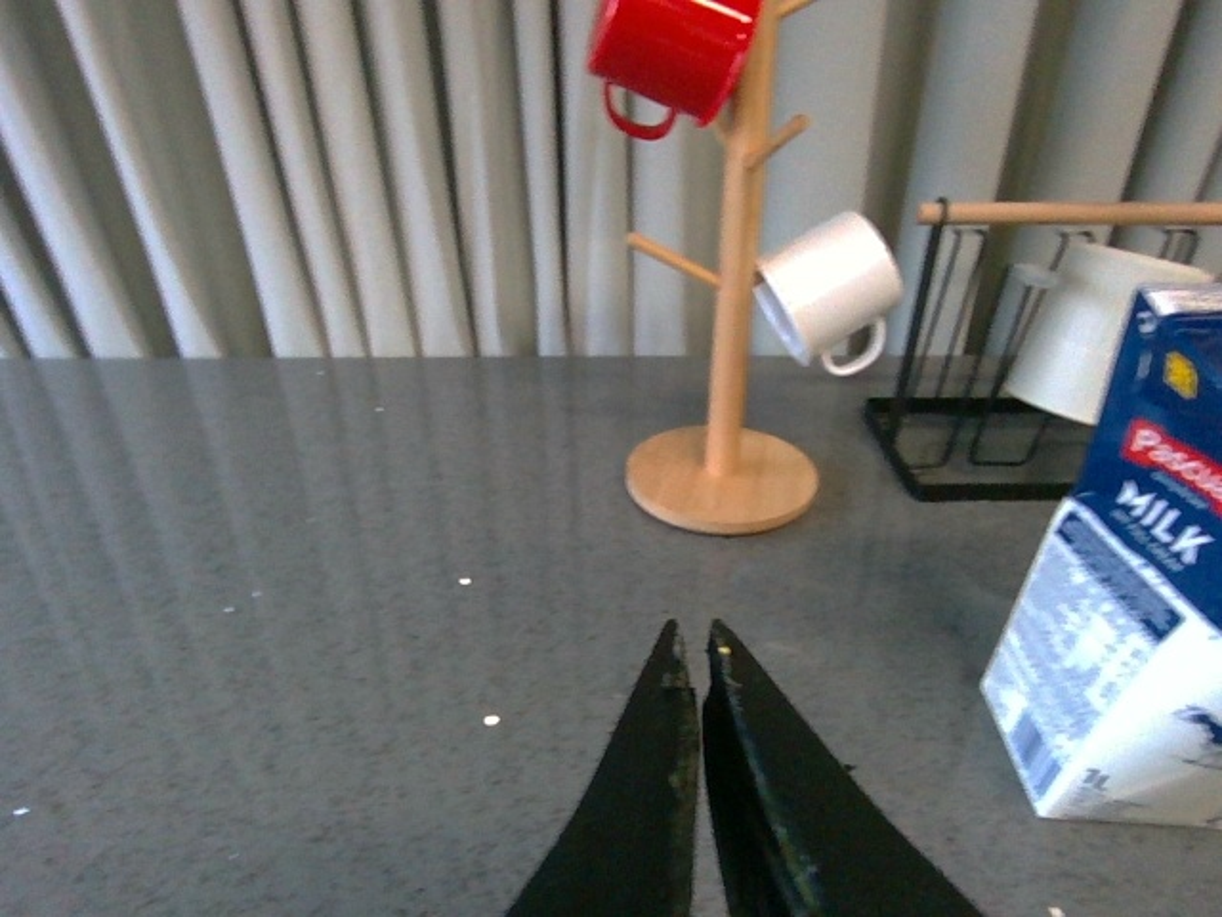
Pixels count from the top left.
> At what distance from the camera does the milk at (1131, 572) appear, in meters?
0.267
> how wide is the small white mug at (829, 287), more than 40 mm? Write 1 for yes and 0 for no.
1
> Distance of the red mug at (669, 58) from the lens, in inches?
14.0
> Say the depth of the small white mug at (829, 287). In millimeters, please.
427
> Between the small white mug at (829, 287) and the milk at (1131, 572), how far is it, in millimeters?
220
